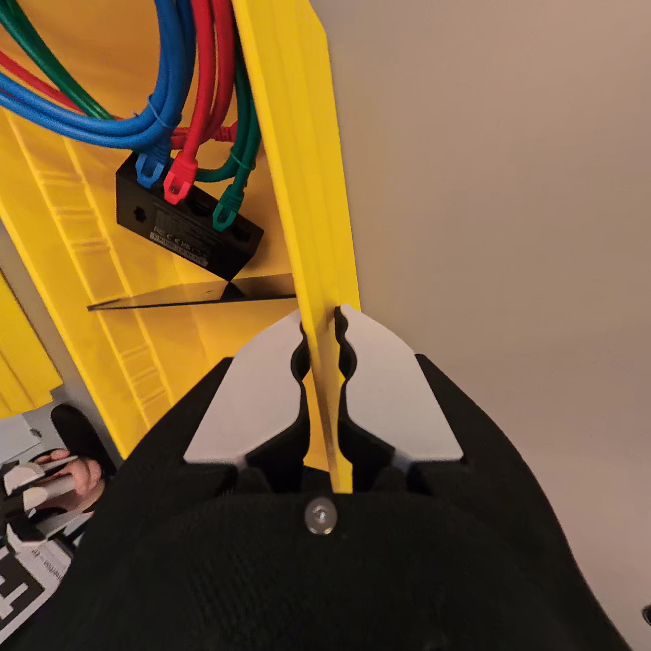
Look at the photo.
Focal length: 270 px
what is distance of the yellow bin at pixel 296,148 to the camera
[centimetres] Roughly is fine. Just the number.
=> 11
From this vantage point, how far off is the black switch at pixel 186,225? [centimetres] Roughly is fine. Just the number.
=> 18
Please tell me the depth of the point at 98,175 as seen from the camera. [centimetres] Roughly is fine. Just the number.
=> 20
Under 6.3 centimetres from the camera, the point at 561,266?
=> No
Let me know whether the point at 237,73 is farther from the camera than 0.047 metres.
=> Yes
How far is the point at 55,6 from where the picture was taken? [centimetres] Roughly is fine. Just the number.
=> 14
